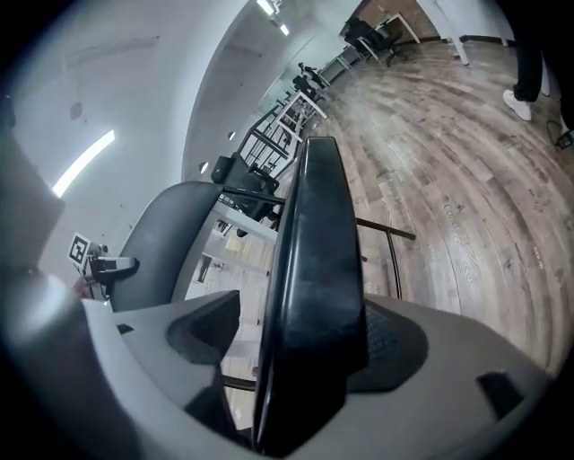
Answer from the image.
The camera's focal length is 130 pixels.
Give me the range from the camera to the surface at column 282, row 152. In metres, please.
Close to 2.552 m.
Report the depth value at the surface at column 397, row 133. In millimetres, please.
It's about 764 mm away.
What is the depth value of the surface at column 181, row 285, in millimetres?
It's roughly 348 mm from the lens.
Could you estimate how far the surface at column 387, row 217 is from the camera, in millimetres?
Around 652 mm.
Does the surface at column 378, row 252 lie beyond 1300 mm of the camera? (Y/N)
N.
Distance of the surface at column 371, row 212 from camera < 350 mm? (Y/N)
N.
